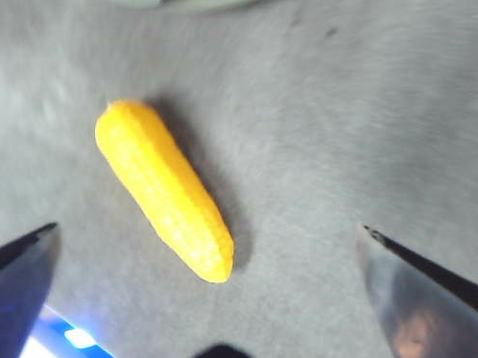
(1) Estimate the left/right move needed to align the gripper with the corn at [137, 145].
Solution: Left by 4.9 centimeters
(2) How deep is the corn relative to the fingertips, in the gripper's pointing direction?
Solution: Approximately 13.9 centimeters
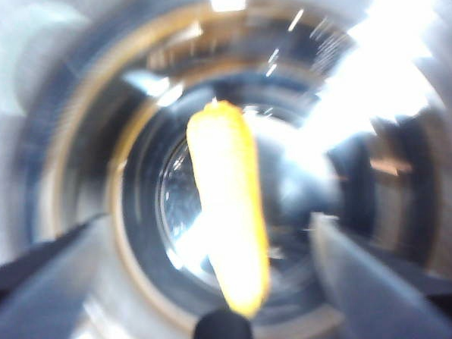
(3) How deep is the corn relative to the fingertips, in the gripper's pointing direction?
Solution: Approximately 5.6 centimeters
